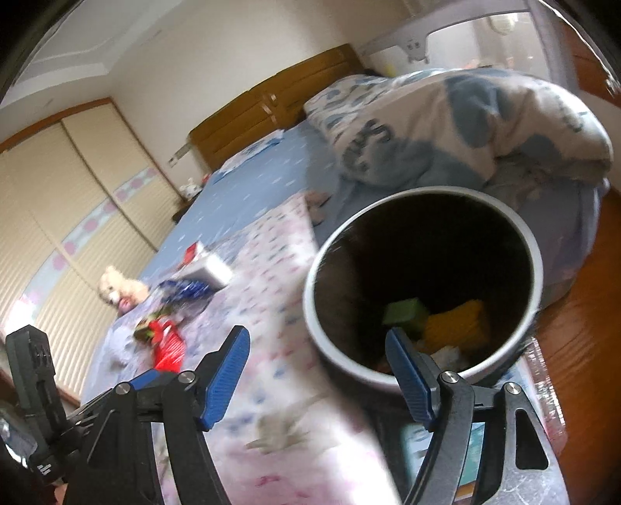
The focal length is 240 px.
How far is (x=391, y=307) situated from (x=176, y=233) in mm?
1339

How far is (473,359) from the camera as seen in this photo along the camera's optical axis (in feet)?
0.635

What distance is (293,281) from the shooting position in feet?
0.874

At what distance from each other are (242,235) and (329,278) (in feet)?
0.871

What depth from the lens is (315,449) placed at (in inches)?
4.94

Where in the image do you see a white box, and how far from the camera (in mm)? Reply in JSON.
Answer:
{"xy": [208, 270], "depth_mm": 313}

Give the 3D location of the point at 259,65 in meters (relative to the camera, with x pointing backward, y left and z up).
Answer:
(-1.562, 0.516, 1.841)

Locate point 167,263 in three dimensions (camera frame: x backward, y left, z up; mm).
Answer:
(-890, 640, 11)

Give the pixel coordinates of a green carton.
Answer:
[404, 313]

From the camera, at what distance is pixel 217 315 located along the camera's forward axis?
295mm

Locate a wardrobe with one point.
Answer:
(58, 218)

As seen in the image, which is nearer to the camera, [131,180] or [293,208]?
[293,208]

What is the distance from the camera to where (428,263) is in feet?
0.849

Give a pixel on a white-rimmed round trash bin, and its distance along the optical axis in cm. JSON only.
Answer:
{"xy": [332, 350], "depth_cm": 15.9}

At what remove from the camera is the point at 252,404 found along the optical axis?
0.173 m

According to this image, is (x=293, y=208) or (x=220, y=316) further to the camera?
(x=293, y=208)

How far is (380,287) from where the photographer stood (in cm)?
27.4

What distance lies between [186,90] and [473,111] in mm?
2554

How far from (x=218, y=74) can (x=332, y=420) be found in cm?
256.9

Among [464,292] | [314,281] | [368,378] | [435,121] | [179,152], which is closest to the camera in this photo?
[368,378]

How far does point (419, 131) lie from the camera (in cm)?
30.1
